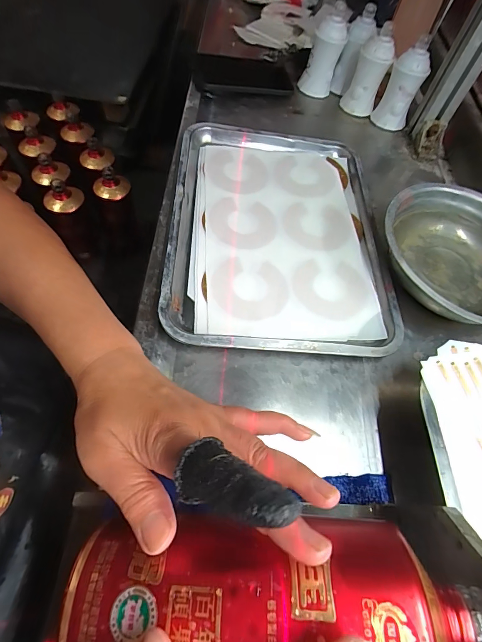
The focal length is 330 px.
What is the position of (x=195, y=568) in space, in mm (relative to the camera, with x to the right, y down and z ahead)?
(-22, 119, 160)

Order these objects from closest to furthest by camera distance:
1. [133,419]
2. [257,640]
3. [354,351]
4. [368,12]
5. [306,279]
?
1. [257,640]
2. [133,419]
3. [354,351]
4. [306,279]
5. [368,12]

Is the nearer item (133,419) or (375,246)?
(133,419)

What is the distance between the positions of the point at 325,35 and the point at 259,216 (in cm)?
38.1

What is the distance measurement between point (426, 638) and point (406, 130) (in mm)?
665

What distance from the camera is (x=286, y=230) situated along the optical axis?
16.66 inches

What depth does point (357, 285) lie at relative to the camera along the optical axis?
39.4 centimetres

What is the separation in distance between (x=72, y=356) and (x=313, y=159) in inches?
17.26

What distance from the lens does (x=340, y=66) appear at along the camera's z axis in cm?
57.9

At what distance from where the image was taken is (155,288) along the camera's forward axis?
0.349 metres

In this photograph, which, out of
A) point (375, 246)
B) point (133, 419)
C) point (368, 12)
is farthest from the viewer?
point (368, 12)

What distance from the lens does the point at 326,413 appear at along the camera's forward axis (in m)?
0.320

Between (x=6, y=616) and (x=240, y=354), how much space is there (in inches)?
10.23

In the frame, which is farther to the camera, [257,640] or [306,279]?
[306,279]

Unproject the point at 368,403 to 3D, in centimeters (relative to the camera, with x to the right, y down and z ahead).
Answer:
(12.7, 8.2, 33.1)

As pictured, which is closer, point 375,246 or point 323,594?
point 323,594

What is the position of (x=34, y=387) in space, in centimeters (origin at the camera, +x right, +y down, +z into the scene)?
(-18.0, 5.8, 29.0)

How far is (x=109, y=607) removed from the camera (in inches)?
6.04

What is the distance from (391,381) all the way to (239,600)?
0.259m

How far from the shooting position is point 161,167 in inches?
59.60

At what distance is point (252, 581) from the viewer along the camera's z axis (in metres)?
0.152

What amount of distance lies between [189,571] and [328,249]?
13.97 inches

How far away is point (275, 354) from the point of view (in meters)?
0.340
